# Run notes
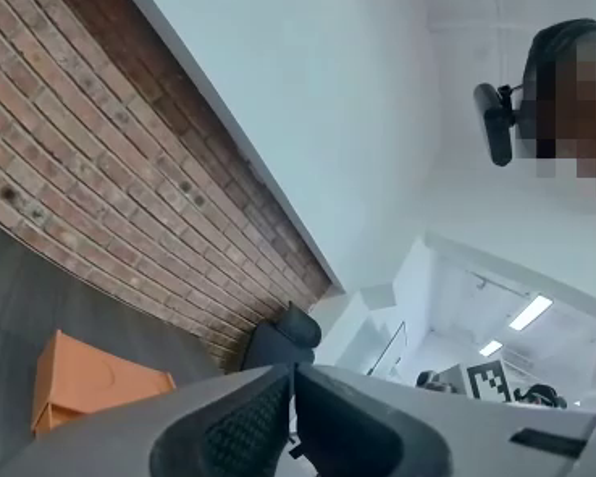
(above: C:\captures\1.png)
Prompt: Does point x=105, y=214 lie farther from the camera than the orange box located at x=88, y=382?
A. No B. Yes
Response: B.

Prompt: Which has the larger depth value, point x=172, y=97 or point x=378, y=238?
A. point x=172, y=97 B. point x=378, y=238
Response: B.

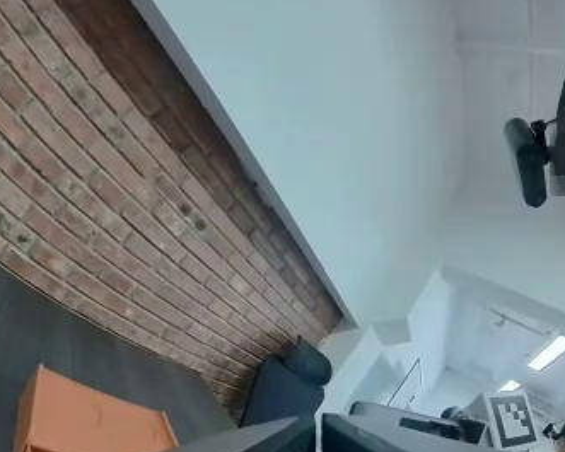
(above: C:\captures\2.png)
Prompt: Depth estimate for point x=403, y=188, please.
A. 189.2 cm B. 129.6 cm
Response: B.

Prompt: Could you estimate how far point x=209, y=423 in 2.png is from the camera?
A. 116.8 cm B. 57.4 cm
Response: B.

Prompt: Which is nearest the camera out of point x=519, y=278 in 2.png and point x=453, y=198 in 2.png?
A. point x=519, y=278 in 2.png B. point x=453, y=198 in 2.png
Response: A.

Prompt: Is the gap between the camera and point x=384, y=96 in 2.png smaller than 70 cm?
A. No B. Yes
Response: A.

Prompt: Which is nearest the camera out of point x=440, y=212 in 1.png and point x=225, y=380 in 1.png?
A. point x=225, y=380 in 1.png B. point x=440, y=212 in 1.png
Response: A.

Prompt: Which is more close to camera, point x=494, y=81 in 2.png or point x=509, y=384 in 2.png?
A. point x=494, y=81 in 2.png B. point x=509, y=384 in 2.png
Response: A.

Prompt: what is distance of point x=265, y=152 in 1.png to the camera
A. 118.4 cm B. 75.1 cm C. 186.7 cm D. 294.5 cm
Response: B.

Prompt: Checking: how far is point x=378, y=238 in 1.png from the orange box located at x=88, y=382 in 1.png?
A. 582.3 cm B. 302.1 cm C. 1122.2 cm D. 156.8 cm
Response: D.

